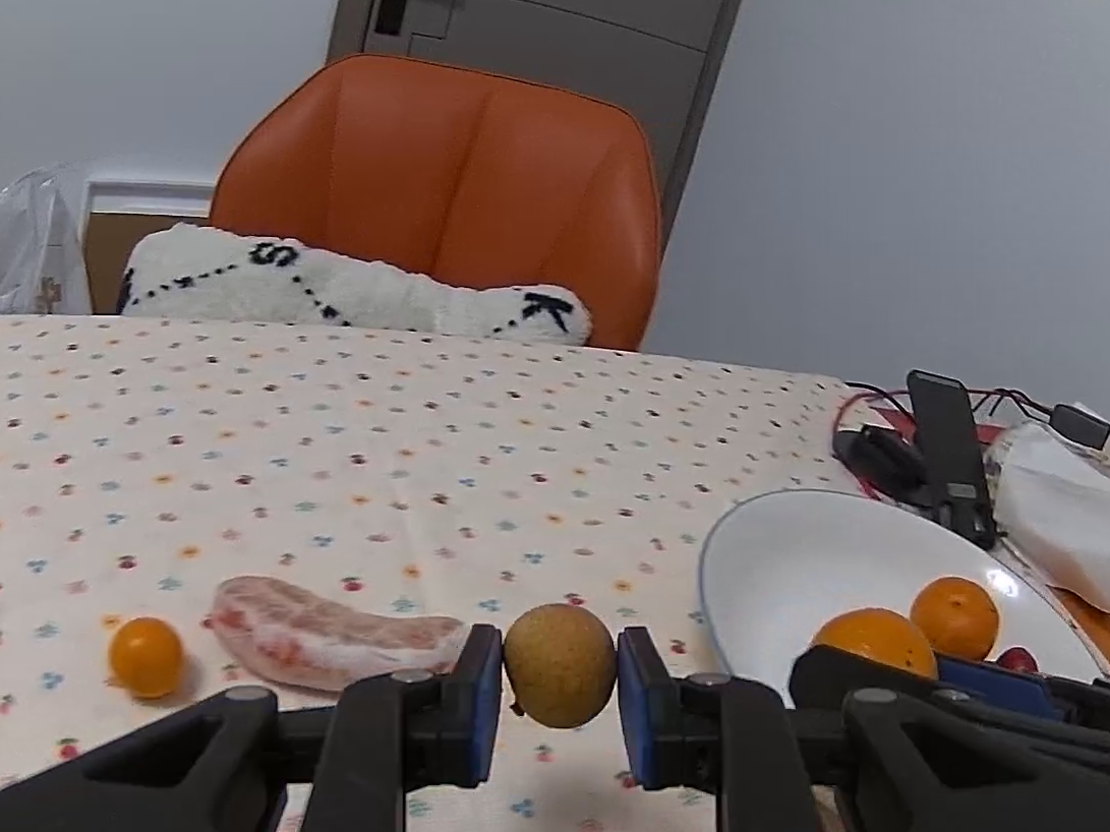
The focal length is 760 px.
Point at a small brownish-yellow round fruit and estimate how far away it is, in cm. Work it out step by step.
Location: (561, 666)
Opposite edges: (560, 604), (560, 729)
Apparent size = 729 - 604 = 125 px
True size ~ 2.6 cm
Distance from the camera = focal length * true size / apparent size = 760 * 2.6 / 125 = 15.8 cm
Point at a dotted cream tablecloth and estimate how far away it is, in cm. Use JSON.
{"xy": [166, 448], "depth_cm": 31.8}
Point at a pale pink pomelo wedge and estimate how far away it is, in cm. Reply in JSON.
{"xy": [329, 636], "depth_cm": 22.7}
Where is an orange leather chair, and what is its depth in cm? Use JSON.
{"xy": [451, 193], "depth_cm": 78.5}
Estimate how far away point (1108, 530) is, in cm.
38.6
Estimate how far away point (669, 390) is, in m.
0.51
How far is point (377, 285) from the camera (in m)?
0.70
